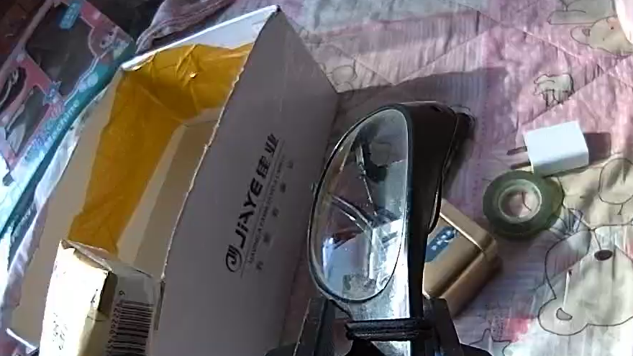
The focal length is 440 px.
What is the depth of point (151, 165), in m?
0.47
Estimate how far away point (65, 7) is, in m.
0.64
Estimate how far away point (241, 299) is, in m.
0.28
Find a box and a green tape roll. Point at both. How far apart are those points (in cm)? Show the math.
Box: at (204, 192), depth: about 26.0 cm
Green tape roll: at (520, 202), depth: about 30.0 cm
Difference across the image: about 20.8 cm
Depth difference = 30.0 - 26.0 = 4.0 cm
Total distance = sqrt(difference across the image^2 + depth difference^2) = sqrt(20.8^2 + 4.0^2) = 21.2 cm
